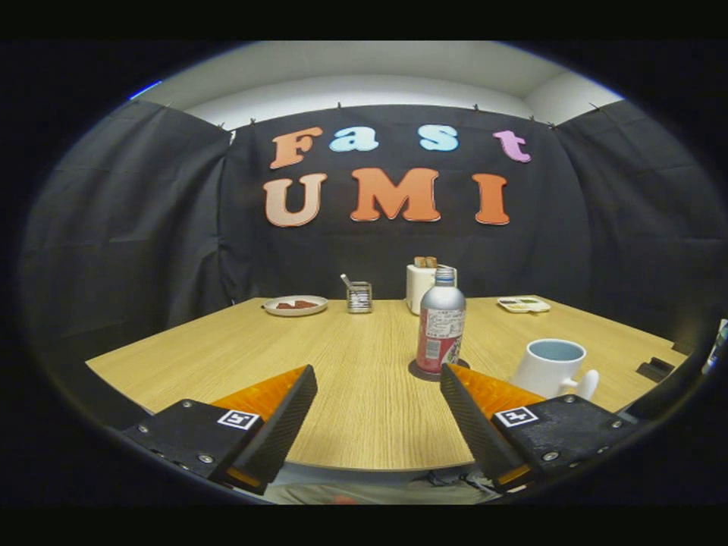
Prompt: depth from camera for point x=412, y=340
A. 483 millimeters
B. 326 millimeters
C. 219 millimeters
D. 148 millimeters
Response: A. 483 millimeters

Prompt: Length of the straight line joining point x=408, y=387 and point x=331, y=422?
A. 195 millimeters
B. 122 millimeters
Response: B. 122 millimeters

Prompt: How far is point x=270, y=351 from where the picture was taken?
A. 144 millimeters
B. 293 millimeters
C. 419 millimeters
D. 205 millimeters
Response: C. 419 millimeters

